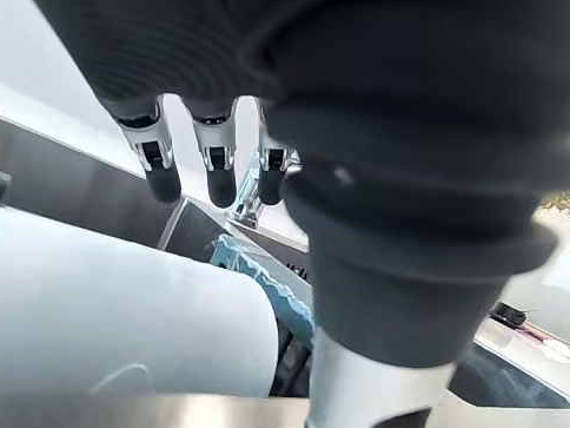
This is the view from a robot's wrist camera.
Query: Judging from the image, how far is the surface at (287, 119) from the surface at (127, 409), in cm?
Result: 8.0 cm
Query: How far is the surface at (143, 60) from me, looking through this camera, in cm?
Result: 7.7 cm
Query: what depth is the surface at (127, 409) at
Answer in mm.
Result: 86 mm
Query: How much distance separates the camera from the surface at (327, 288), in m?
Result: 0.068 m
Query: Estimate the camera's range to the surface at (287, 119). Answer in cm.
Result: 6.4 cm
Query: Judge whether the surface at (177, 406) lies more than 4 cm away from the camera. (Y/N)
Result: Y
